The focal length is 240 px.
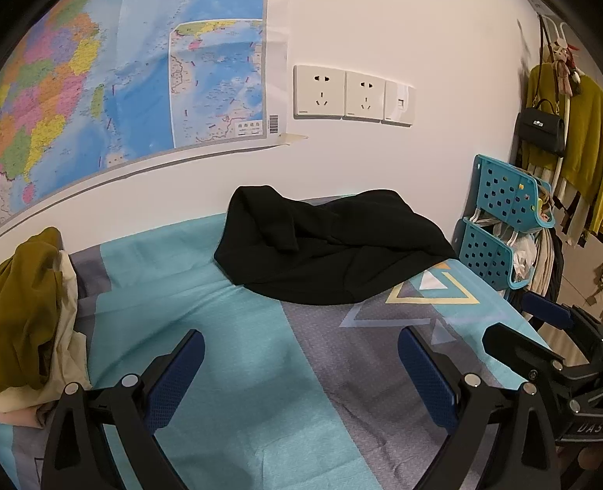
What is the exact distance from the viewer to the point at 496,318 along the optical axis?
0.387ft

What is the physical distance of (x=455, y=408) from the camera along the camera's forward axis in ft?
0.162

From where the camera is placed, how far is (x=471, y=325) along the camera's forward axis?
0.118 m

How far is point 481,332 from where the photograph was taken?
0.112 metres
